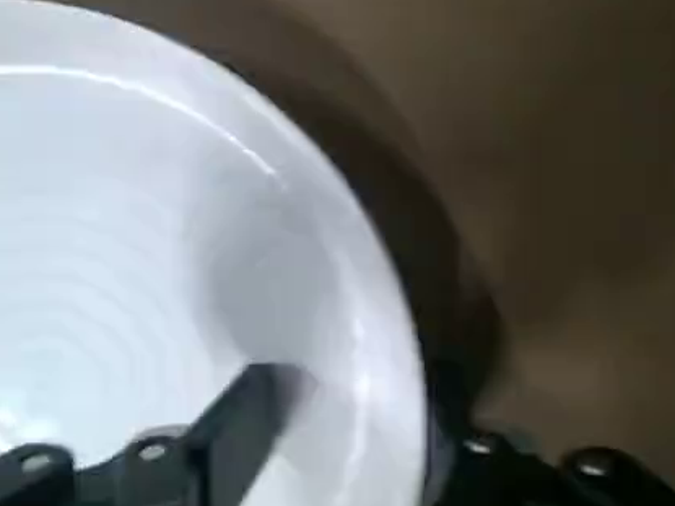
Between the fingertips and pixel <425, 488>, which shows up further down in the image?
In the image, pixel <425, 488> appears further down.

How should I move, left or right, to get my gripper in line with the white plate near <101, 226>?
I'd say left.

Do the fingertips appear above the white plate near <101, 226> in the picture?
No.

